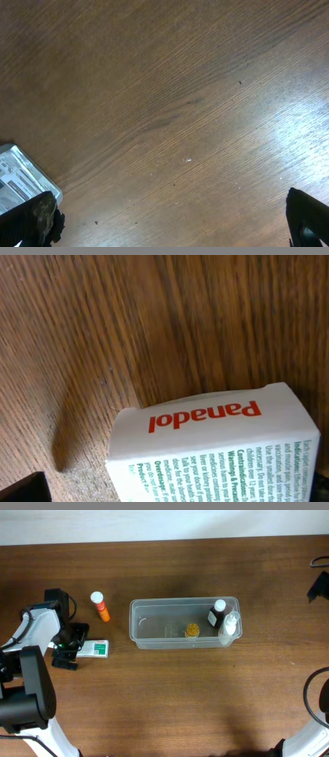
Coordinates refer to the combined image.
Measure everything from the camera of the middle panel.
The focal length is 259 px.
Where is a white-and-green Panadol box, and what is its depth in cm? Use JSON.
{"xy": [215, 457], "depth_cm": 6.0}
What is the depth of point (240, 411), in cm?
6.4
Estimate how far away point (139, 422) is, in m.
0.069
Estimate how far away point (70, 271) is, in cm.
6.9
